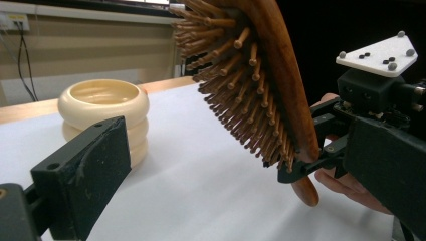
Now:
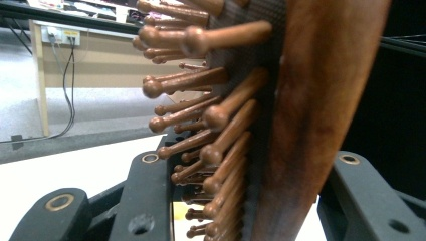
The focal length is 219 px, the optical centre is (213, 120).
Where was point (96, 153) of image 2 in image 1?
[47, 103]
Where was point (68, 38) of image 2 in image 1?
[15, 23]
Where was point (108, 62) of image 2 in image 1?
[65, 47]
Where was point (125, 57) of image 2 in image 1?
[83, 40]
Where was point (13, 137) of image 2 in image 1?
out of view
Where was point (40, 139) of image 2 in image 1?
hidden
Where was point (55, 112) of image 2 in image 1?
hidden
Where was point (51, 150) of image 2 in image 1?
hidden
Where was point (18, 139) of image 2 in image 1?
out of view
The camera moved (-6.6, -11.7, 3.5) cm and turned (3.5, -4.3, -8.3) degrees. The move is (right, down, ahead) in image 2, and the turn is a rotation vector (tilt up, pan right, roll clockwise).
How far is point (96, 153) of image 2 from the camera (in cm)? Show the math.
Match in image 1: (47, 103)
Lens distortion: small
With the camera's turn undone = (47, 103) rotated by (-3.5, 4.3, 8.3) degrees = (75, 96)
Disparity in y = 96 − 153 = -57 px
Pixels from centre = 96 − 120 = -24 px
Depth = (focal length × move down − pixels from centre × move ahead) / disparity = (219 × (-11.7) − (-24) × 3.5) / (-57) = (-2562.3 − (-84)) / (-57) = -2478.3 / (-57) = 43.5 cm
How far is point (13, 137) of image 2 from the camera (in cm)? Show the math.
Match in image 1: out of view, so can't triangulate
Depth by eye ≈ 133.0 cm
